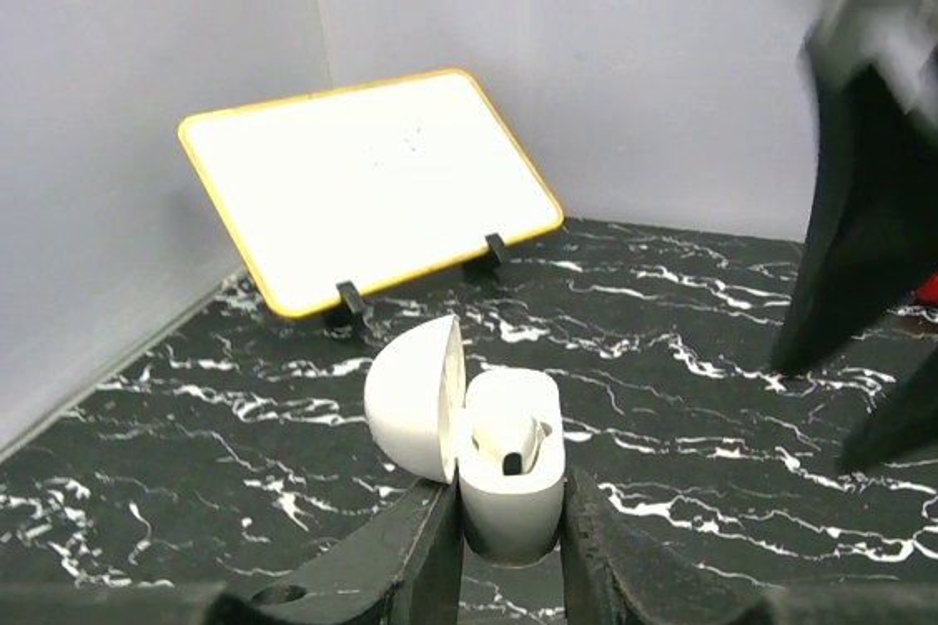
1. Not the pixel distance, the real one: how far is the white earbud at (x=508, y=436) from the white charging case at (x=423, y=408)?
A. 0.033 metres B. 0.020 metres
B. 0.020 metres
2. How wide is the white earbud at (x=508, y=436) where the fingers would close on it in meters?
0.014 metres.
